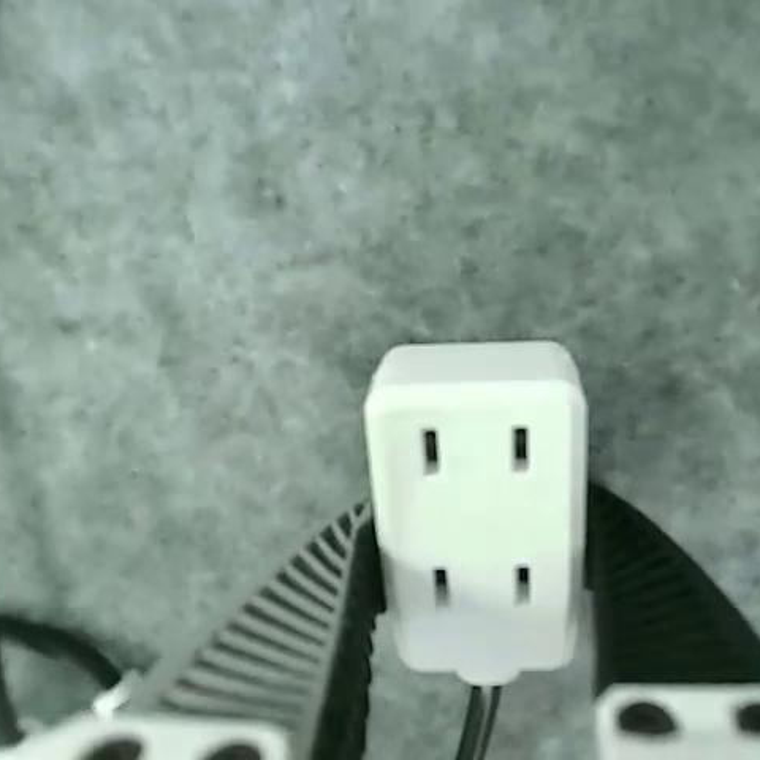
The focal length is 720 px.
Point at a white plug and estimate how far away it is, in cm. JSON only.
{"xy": [477, 426], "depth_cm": 8.6}
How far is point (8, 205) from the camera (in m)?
0.098
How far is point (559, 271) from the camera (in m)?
0.101
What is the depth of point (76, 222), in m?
0.099
